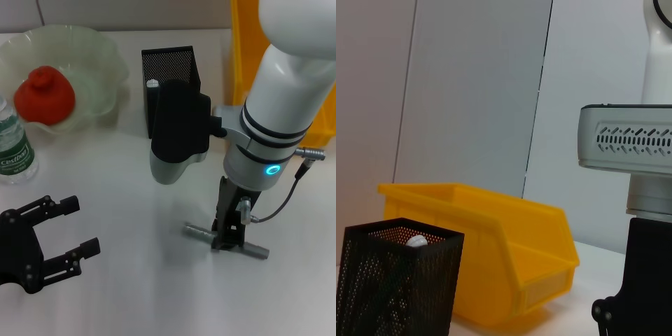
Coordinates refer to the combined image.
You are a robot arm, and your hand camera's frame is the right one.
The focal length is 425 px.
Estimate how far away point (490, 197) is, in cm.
59.6
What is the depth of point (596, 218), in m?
0.933
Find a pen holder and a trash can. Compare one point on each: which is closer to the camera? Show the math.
Pen holder: at (396, 287), depth ≈ 33.2 cm
Trash can: at (498, 245), depth ≈ 42.8 cm
Comparison: 33.2 < 42.8
Closer to the camera: pen holder
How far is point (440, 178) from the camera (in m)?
0.722
